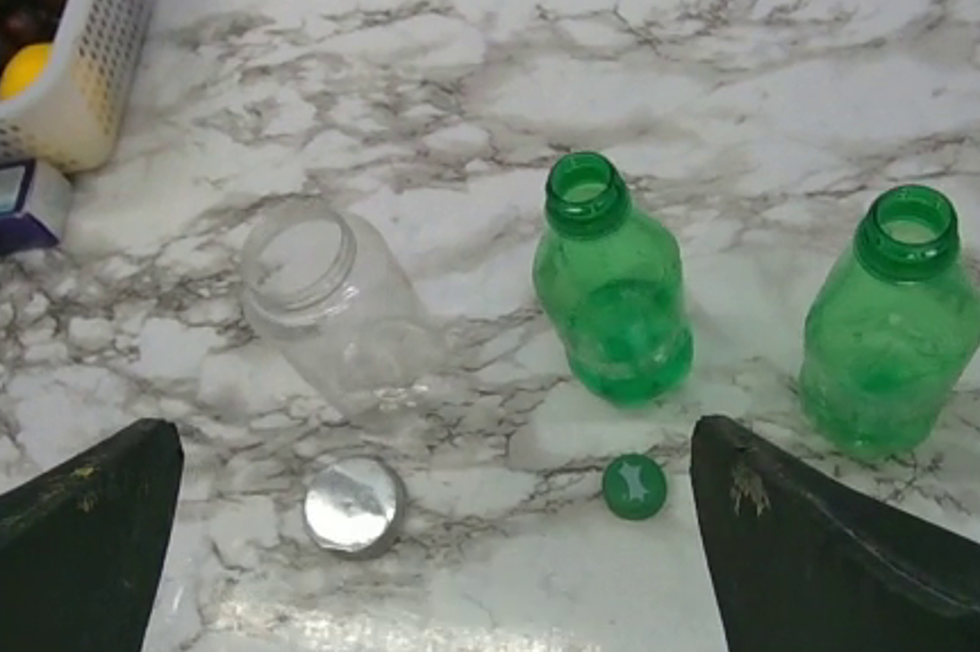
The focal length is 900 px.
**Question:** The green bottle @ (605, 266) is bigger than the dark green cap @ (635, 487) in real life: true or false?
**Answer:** True.

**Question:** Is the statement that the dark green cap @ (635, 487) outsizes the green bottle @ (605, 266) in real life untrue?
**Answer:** Yes.

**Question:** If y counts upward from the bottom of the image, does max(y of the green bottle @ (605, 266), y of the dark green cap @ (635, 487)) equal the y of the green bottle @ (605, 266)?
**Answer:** Yes.

